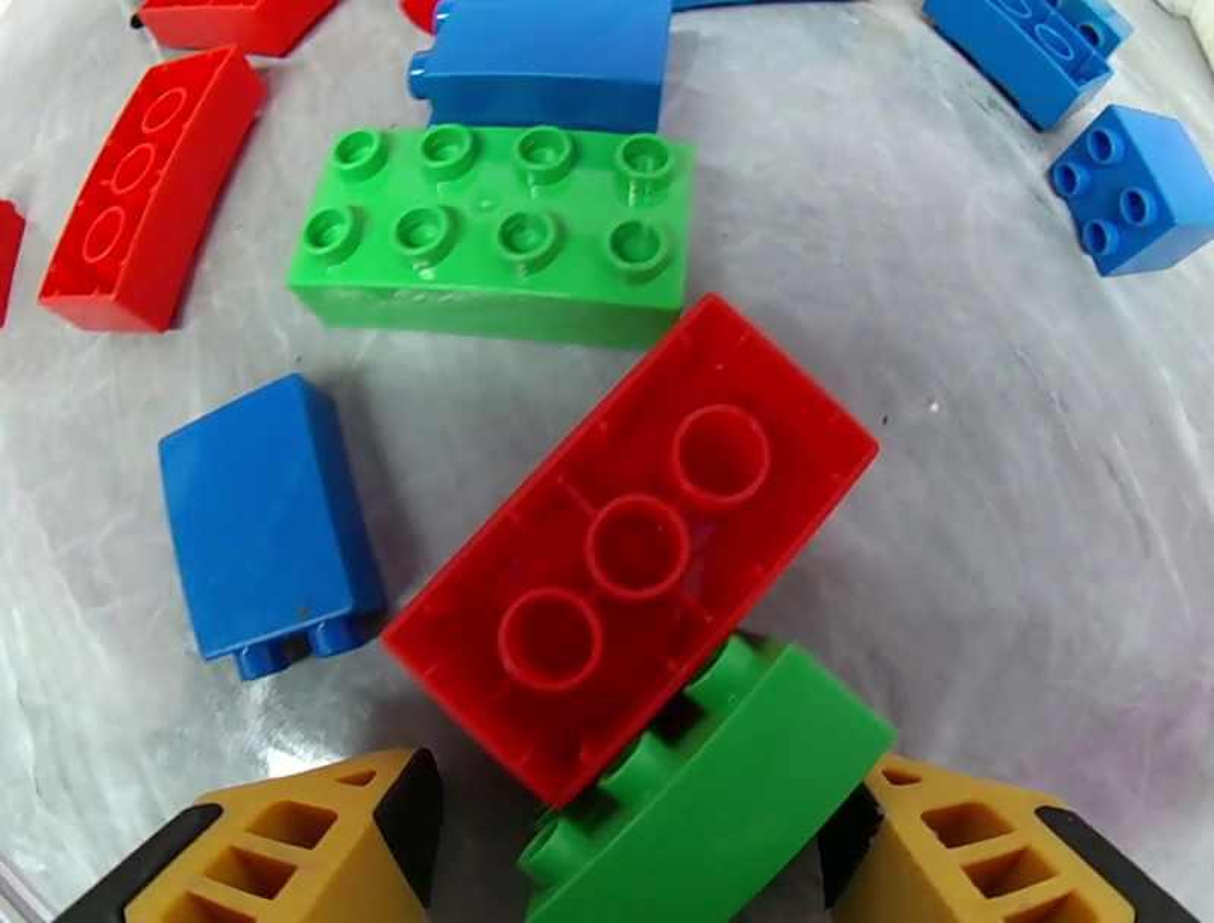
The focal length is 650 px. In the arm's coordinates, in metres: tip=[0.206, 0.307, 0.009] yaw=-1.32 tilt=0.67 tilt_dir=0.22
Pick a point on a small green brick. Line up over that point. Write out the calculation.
Small green brick: at (712, 805)
Going straight down, the gripper lands at: (637, 784)
Error right in the image ≈ 0.008 m
Error up in the image ≈ 0.005 m (measured parallel to the ground, though from here the point appears below the landing spot)
Image right, in the arm's axes = (cos(yaw), sin(yaw)) = (cos(-1.32), sin(-1.32)) = (0.248, -0.969)
Image up, in the arm's axes = (-sin(yaw), cos(yaw)) = (0.969, 0.248)
Move = error right · image right + error up · image up = 0.008 · (0.248, -0.969) + 0.005 · (0.969, 0.248) = (0.007, -0.007) m
New position = tip + move = (0.206, 0.307) + (0.007, -0.007) = (0.213, 0.300) m
Distance to move = √(0.007² + (-0.007)²) = 0.010 m
Lined up before moving (within 0.02 m)? 0.010 < 0.02, so yes
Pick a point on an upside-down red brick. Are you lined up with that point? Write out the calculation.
Upside-down red brick: at (639, 548)
Going straight down, the gripper lands at: (637, 784)
Error right in the image ≈ 0.000 m
Error up in the image ≈ 0.036 m
Image right, in the arm's axes = (cos(yaw), sin(yaw)) = (cos(-1.32), sin(-1.32)) = (0.248, -0.969)
Image up, in the arm's axes = (-sin(yaw), cos(yaw)) = (0.969, 0.248)
Move = error right · image right + error up · image up = 0.000 · (0.248, -0.969) + 0.036 · (0.969, 0.248) = (0.035, 0.009) m
New position = tip + move = (0.206, 0.307) + (0.035, 0.009) = (0.241, 0.316) m
Distance to move = √(0.035² + 0.009²) = 0.036 m
Lined up (within 0.02 m)? 0.036 ≥ 0.02, so no
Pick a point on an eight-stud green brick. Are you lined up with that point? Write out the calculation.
Eight-stud green brick: at (486, 228)
Going straight down, the gripper lands at: (637, 784)
Error right in the image ≈ -0.022 m
Error up in the image ≈ 0.082 m
Image right, in the arm's axes = (cos(yaw), sin(yaw)) = (cos(-1.32), sin(-1.32)) = (0.248, -0.969)
Image up, in the arm's axes = (-sin(yaw), cos(yaw)) = (0.969, 0.248)
Move = error right · image right + error up · image up = -0.022 · (0.248, -0.969) + 0.082 · (0.969, 0.248) = (0.074, 0.042) m
New position = tip + move = (0.206, 0.307) + (0.074, 0.042) = (0.280, 0.349) m
Distance to move = √(0.074² + 0.042²) = 0.085 m
Lined up (within 0.02 m)? 0.085 ≥ 0.02, so no
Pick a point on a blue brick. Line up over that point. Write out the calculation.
Blue brick: at (266, 524)
Going straight down, the gripper lands at: (637, 784)
Error right in the image ≈ -0.055 m
Error up in the image ≈ 0.039 m
Image right, in the arm's axes = (cos(yaw), sin(yaw)) = (cos(-1.32), sin(-1.32)) = (0.248, -0.969)
Image up, in the arm's axes = (-sin(yaw), cos(yaw)) = (0.969, 0.248)
Move = error right · image right + error up · image up = -0.055 · (0.248, -0.969) + 0.039 · (0.969, 0.248) = (0.024, 0.063) m
New position = tip + move = (0.206, 0.307) + (0.024, 0.063) = (0.230, 0.370) m
Distance to move = √(0.024² + 0.063²) = 0.067 m
Lined up before moving (within 0.02 m)? 0.067 ≥ 0.02, so no
